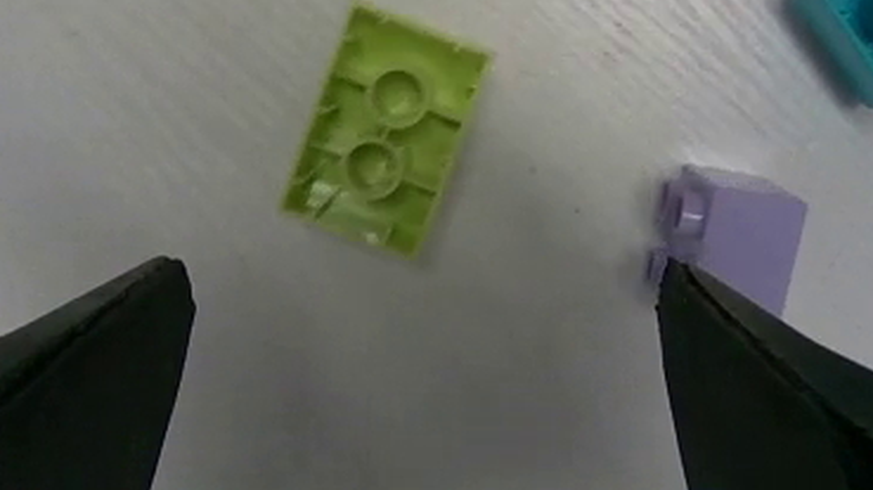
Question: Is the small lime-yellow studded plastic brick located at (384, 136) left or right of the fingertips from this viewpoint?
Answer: left

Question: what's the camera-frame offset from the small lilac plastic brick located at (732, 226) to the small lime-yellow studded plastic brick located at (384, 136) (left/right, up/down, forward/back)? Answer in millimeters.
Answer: left: 70 mm, then up: 18 mm, then forward: 11 mm

